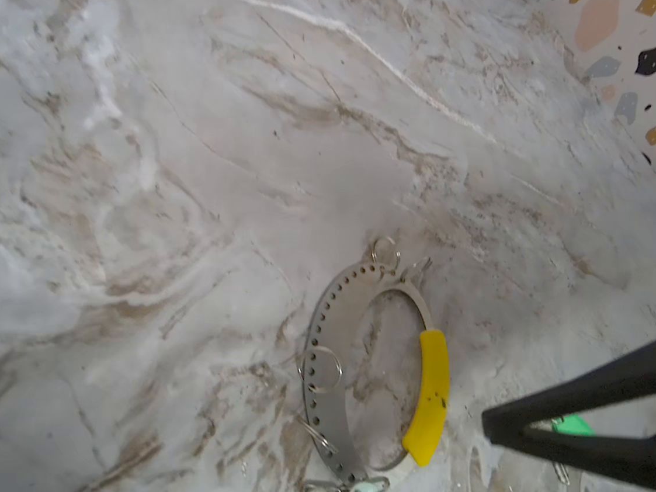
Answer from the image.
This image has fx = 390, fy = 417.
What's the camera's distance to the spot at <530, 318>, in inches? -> 13.1
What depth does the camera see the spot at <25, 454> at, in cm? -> 12.7
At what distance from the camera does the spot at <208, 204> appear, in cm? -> 22.6
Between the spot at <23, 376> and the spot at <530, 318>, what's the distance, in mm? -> 338
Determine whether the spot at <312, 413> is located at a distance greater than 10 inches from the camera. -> No.
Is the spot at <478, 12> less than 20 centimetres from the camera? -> No.
